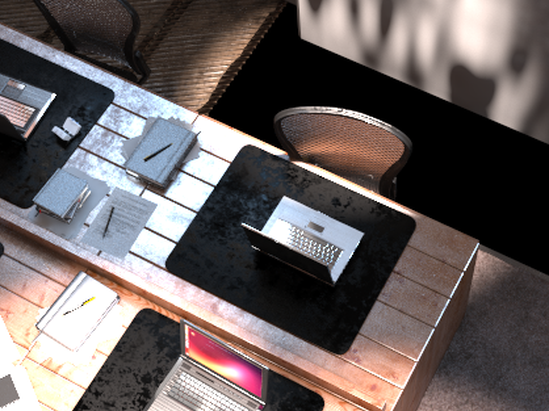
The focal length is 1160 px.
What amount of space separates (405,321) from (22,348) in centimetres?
152

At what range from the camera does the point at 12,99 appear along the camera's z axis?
5272 mm

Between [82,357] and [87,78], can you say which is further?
[87,78]

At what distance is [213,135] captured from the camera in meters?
5.15

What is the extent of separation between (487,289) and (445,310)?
0.85 m

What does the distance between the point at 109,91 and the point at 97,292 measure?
3.32 ft

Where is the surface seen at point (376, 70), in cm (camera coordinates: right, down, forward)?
(53, -70, 601)

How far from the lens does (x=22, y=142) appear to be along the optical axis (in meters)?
5.18

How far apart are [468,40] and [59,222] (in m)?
2.04

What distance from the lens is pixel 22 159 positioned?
5.14 metres

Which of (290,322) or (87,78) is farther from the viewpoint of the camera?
(87,78)

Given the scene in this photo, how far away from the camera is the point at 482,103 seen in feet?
18.9

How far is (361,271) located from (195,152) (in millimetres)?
921

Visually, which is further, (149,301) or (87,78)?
(87,78)

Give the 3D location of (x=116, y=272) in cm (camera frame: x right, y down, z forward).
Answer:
(-63, 26, 475)

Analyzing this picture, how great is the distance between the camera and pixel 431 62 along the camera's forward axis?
5697 mm

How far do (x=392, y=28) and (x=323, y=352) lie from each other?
180 centimetres

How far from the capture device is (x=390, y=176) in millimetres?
4989

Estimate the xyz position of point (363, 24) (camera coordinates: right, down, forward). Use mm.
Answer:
(441, -902, 5737)

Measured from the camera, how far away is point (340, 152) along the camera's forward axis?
197 inches

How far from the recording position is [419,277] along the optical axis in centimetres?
476
